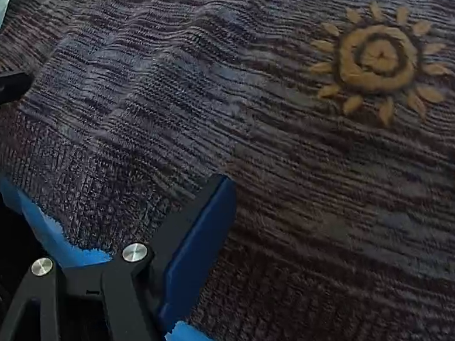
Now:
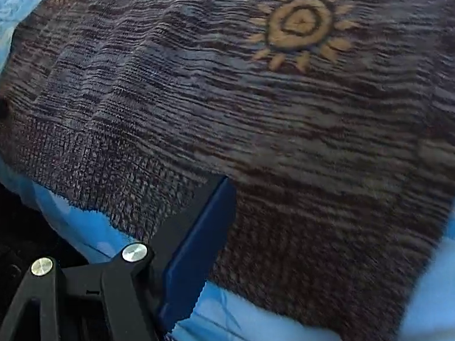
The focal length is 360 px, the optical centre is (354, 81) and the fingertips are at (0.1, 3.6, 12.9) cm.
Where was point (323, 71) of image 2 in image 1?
[410, 126]
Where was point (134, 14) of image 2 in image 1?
[157, 6]
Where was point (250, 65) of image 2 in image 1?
[314, 103]
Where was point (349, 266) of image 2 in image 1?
out of view
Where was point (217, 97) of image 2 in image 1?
[268, 137]
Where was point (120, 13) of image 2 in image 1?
[138, 2]
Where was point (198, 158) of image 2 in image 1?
[239, 213]
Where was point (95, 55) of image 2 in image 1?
[102, 49]
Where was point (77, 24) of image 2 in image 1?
[84, 6]
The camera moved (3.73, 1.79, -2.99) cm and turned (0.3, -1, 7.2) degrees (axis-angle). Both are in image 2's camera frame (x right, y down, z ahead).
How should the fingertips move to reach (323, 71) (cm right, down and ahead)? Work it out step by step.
Match in image 1: (410, 126)
Lens distortion: small
Without the rotation = (410, 126) rotated by (-0.3, 1, -7.2) degrees = (422, 120)
Shift in x = 422 - 323 = 99 px
Pixels from centre = 422 - 354 = 68 px
Depth = (focal length · move right - pixels from centre · move ahead) / shift = (360 · 3.73 - 68 · (-2.99)) / 99 = (1342.8 - (-203.32)) / 99 = 1546.12 / 99 = 15.6 cm
Right of the camera = (x - centre x) · depth / focal length = (323 - 354) · 15.6 / 360 = -1.3 cm
Down from the camera = (y - centre y) · depth / focal length = (71 - 81) · 15.6 / 360 = -0.4 cm
From the fingertips = (right, down, depth) - fingertips = (-1.3, -0.4, 15.6) - (0.1, 3.6, 12.9) = (-1.4, -4.0, 2.7) cm
Between the fingers? no
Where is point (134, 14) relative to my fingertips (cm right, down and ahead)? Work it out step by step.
Match in image 1: (157, 6)
Lens distortion: too large to triangulate
Depth by eye ≈ 20.1 cm
Right of the camera ≈ -14.4 cm
Down from the camera ≈ -4.4 cm
From the fingertips = (right, down, depth) - fingertips = (-14.4, -4.4, 20.1) - (0.1, 3.6, 12.9) = (-14.5, -8.0, 7.2) cm
Between the fingers? no
